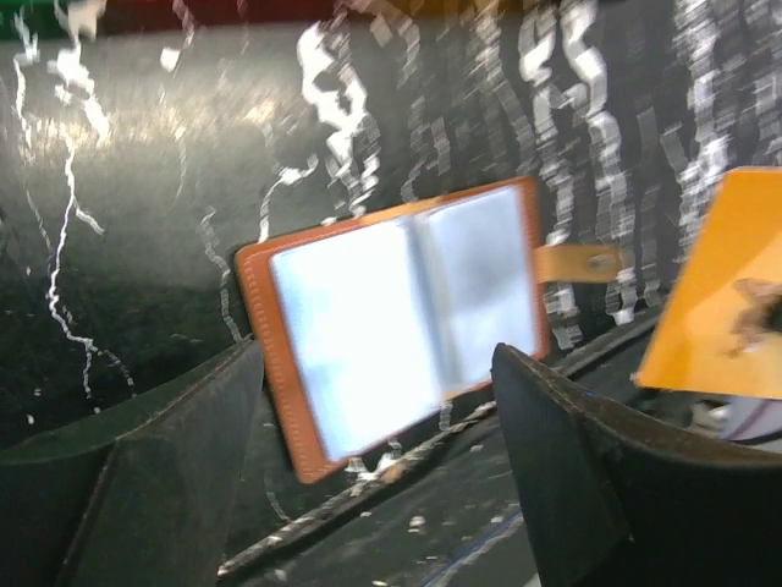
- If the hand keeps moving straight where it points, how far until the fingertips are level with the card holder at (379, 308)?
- 0.05 m.
